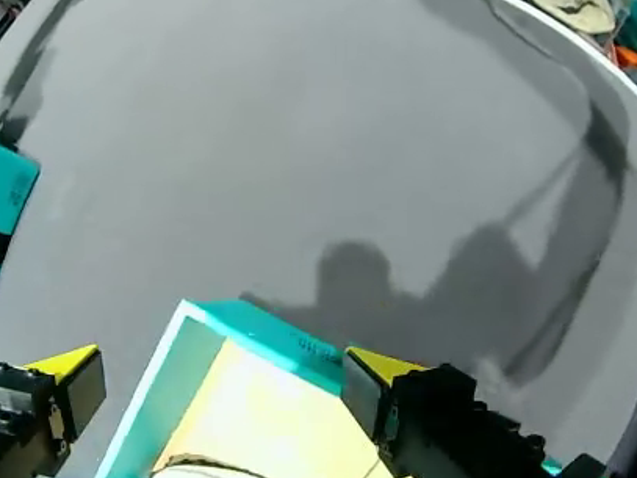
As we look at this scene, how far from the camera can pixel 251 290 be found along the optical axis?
0.337m

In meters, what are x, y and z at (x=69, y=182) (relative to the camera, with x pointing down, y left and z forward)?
(-0.083, 0.352, 0.374)

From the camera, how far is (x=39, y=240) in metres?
0.360

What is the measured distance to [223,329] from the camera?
0.197 meters

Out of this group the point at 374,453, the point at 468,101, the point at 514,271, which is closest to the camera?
the point at 374,453

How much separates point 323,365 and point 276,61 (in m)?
0.363

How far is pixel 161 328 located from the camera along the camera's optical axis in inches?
13.12

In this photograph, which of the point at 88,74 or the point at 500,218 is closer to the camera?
the point at 500,218

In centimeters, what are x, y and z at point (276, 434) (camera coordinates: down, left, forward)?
(20.6, 3.4, 30.5)

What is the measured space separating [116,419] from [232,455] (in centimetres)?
15.8

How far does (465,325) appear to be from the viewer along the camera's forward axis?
321 mm

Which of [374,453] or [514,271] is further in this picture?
[514,271]

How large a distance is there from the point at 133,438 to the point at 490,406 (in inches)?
14.13

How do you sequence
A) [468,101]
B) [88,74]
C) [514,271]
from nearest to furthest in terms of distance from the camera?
[514,271]
[468,101]
[88,74]

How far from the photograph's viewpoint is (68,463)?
298 millimetres

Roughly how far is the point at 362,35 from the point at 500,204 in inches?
10.88

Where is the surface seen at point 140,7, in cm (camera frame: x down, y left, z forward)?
(-43.7, 30.0, 43.6)

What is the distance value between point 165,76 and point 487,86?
44.7 centimetres

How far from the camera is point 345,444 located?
0.987 feet

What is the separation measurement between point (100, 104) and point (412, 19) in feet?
1.598

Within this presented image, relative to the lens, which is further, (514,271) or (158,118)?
(158,118)

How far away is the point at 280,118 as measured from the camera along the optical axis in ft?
1.217

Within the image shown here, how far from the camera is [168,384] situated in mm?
223
